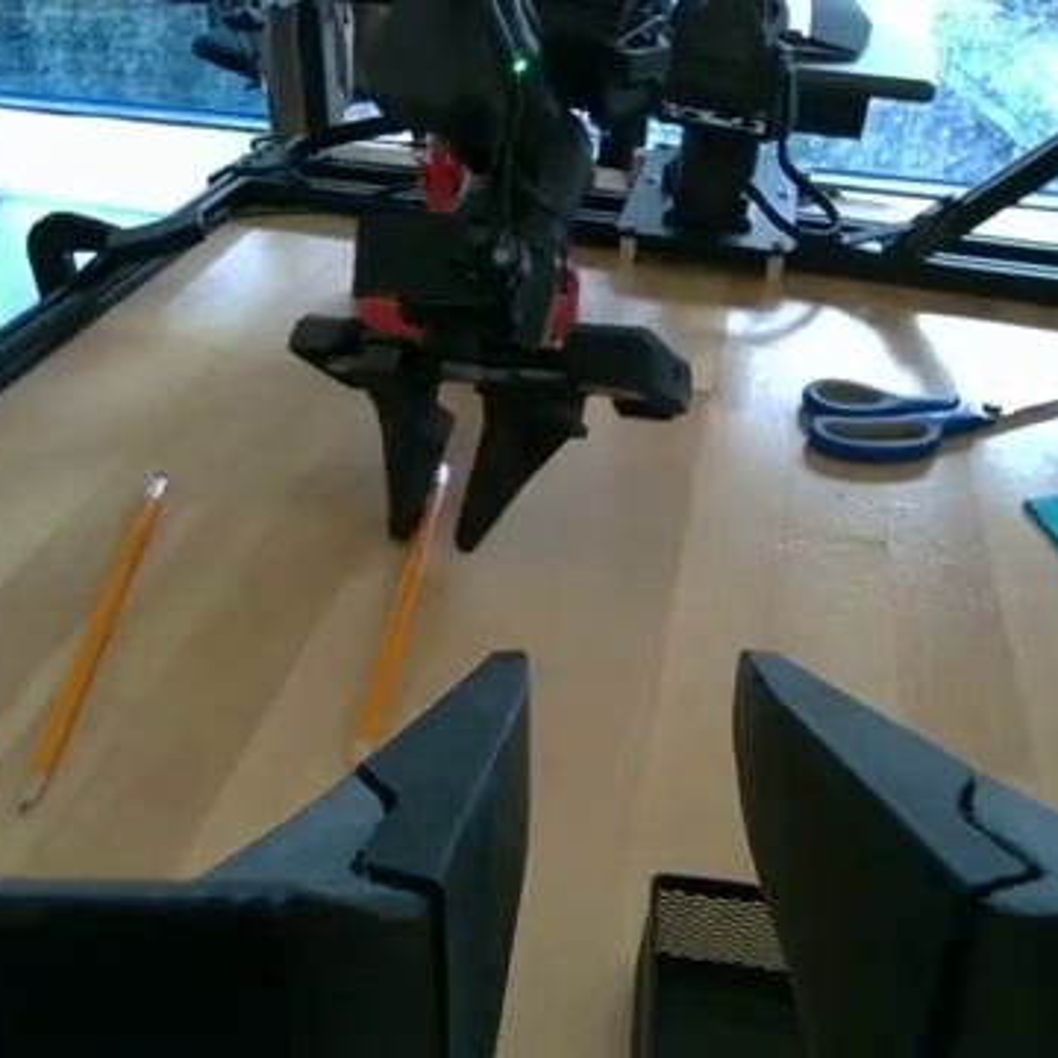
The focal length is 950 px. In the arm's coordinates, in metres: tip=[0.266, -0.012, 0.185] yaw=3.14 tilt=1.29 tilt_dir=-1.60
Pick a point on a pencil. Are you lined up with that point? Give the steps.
Pencil: at (54, 736)
Going straight down, the gripper lands: below the picture
Gap right in the picture ≈ -0.172 m
Gap up in the picture ≈ 0.164 m
Picture right, in the arm's axes = (cos(yaw), sin(yaw)) = (cos(3.14), sin(3.14)) = (-1.000, 0.002)
Picture up, in the arm's axes = (-sin(yaw), cos(yaw)) = (-0.002, -1.000)
Move = gap right × picture right + gap up × picture up = -0.172 × (-1.000, 0.002) + 0.164 × (-0.002, -1.000) = (0.172, -0.164) m
Target = tip + move = (0.266, -0.012) + (0.172, -0.164) = (0.438, -0.176) m
Length of the move = √(0.172² + (-0.164)²) = 0.238 m
Lined up (within 0.02 m)? 0.238 ≥ 0.02, so no
